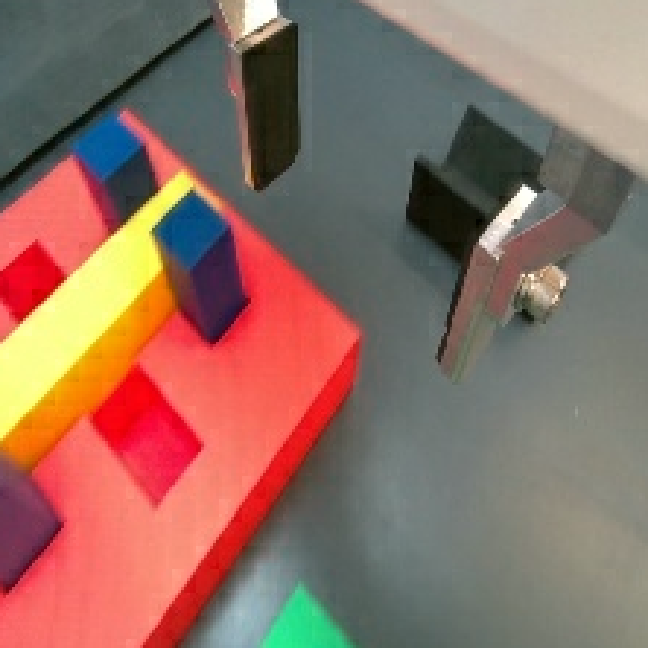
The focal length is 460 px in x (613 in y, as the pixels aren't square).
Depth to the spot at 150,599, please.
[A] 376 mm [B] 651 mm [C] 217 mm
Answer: C
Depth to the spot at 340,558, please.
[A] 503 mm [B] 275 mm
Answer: B
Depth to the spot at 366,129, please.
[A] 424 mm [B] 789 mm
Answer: A
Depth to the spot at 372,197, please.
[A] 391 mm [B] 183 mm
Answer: A
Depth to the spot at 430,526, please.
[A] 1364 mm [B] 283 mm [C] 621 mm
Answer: B
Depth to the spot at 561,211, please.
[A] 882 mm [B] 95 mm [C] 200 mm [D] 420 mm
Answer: B
